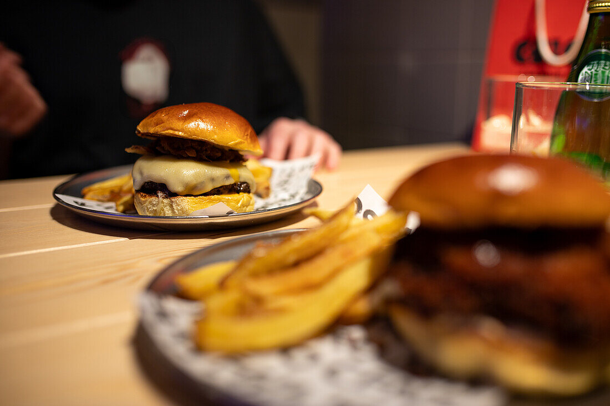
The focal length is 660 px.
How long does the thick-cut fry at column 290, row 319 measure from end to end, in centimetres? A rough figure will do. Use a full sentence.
The longest visible dimension of the thick-cut fry at column 290, row 319 is 10 cm.
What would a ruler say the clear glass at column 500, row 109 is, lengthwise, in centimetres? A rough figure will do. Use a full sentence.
A ruler laid along the clear glass at column 500, row 109 would read about 10 cm.
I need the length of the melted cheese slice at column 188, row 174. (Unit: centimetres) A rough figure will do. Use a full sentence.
In real life, the melted cheese slice at column 188, row 174 is about 10 cm long.
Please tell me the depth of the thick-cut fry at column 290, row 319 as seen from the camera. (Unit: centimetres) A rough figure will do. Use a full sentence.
From where the picture was taken, the thick-cut fry at column 290, row 319 is about 32 cm away.
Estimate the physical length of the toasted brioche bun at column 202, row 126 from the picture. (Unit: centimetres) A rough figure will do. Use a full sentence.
The physical length of the toasted brioche bun at column 202, row 126 comes to roughly 9 cm.
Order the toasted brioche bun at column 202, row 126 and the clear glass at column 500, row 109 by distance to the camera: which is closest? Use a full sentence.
Between the toasted brioche bun at column 202, row 126 and the clear glass at column 500, row 109, the one closer to the camera is the toasted brioche bun.
